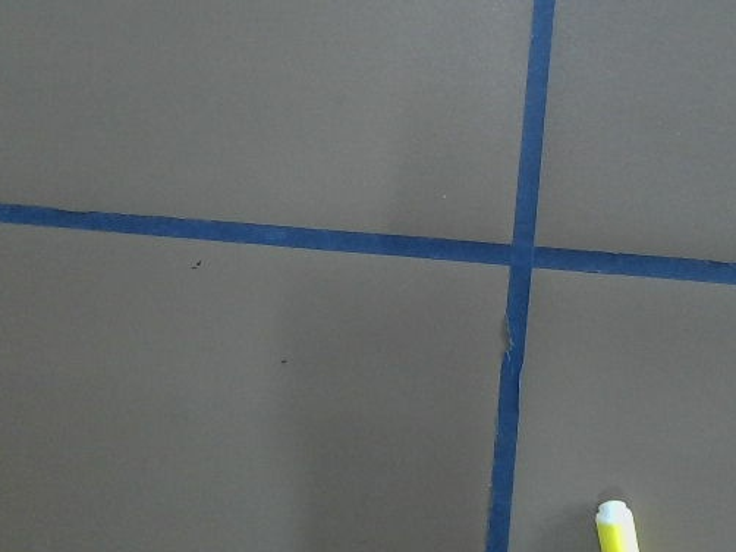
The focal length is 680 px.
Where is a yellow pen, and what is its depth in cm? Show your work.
Pixel: (615, 517)
Endpoints: (602, 548), (636, 542)
Apparent span = √((636 - 602)² + (548 - 542)²) = 35 px
True span ≈ 1.5 cm
Distance from the camera = focal length × true span / apparent span = 680 × 1.5 / 35 = 29.1 cm
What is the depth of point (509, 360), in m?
0.314
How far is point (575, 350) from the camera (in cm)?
31.2
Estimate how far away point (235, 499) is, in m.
0.323
